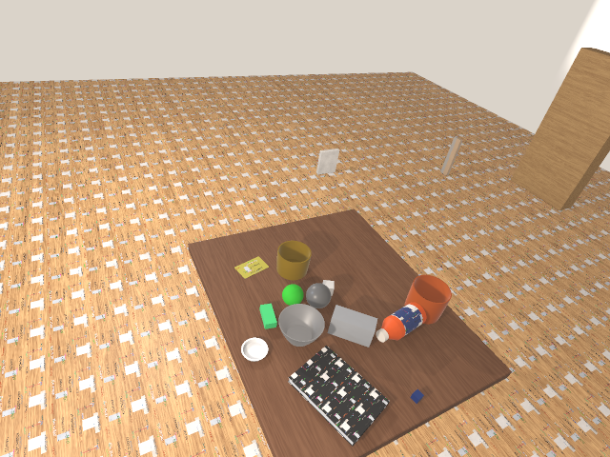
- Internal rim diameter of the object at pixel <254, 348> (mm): 54mm
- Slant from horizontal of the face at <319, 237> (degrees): 0°
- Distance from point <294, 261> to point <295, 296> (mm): 183mm
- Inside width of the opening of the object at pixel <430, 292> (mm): 97mm
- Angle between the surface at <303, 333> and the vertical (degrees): 90°
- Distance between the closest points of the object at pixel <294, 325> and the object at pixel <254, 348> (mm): 44mm
